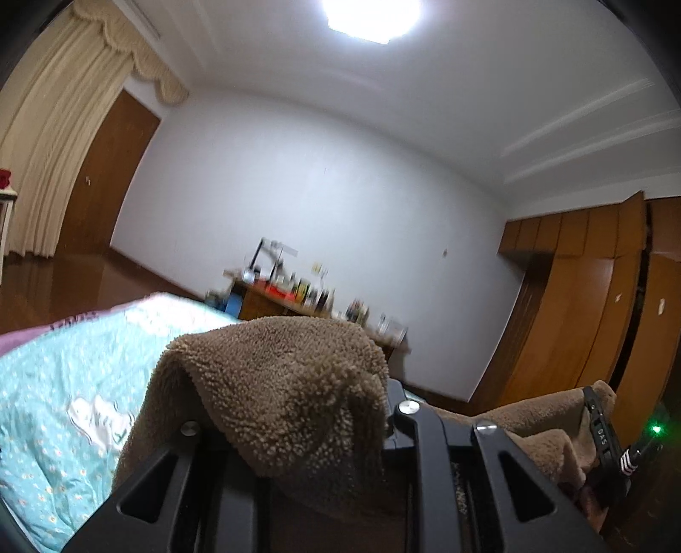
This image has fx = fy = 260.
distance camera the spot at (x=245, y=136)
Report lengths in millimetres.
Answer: 2486 millimetres or so.
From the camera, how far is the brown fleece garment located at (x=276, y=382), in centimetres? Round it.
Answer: Its depth is about 7 centimetres.
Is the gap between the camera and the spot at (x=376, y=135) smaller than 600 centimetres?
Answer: yep
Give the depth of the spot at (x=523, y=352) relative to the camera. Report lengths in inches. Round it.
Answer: It's about 77 inches away.
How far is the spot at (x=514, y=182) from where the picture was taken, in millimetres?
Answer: 2314 millimetres or so.
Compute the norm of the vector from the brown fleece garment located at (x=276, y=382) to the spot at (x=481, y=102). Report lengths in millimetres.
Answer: Just about 2495 millimetres.
